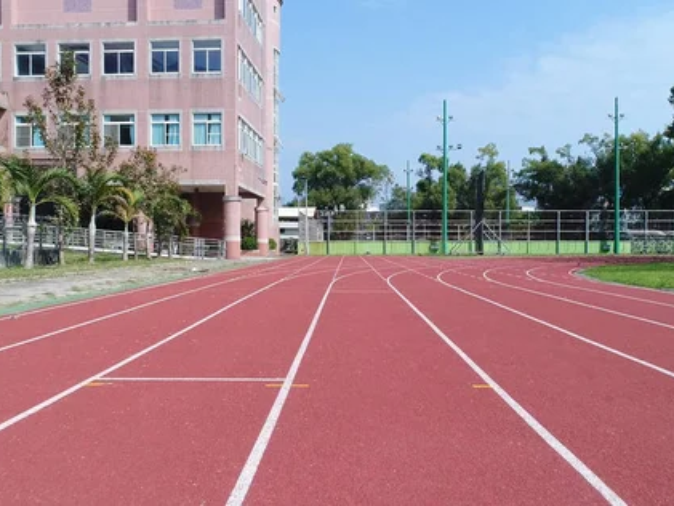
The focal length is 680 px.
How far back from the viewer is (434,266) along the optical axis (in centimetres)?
3452

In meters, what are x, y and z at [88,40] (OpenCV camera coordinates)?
(-15.42, -13.18, 42.31)

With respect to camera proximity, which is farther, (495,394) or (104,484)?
(495,394)

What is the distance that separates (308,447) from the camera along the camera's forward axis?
4963 mm

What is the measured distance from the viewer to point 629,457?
15.6 ft

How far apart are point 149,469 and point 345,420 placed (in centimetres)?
177

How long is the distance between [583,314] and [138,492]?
10902 millimetres

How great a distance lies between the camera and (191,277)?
81.8 feet

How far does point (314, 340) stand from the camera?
32.6 ft

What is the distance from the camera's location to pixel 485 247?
2257 inches

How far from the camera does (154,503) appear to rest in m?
3.94

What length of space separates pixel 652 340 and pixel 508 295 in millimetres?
7651

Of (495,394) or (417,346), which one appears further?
(417,346)

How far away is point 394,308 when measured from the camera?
14.4m

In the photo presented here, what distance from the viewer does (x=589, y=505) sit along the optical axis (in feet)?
12.9

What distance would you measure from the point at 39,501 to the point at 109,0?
4471 centimetres

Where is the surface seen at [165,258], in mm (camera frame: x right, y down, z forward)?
(-9604, 316, 38213)

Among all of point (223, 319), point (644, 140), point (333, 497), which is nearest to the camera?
point (333, 497)

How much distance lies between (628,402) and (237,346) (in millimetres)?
5079

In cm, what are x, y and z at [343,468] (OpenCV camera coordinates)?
(4, 142, 452)

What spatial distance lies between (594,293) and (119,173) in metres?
23.8

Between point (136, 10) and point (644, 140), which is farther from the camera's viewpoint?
point (644, 140)

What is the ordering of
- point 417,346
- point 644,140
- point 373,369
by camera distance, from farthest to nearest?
point 644,140
point 417,346
point 373,369
